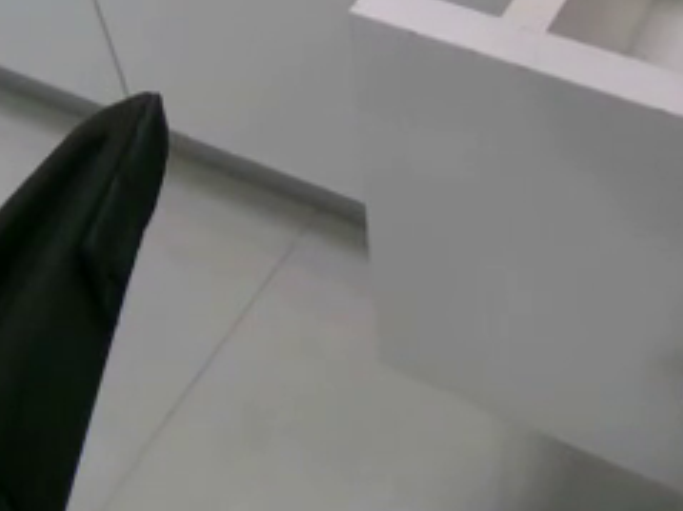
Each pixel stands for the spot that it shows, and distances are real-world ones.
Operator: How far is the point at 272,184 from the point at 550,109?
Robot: 62.1 cm
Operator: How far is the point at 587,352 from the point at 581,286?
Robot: 4.1 cm
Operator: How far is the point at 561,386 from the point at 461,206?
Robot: 10.5 cm
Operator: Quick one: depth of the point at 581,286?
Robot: 32.7 cm
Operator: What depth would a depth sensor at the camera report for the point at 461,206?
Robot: 32.6 cm
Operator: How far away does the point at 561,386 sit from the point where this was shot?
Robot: 38.5 cm
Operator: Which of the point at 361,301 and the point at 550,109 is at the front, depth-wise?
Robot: the point at 550,109
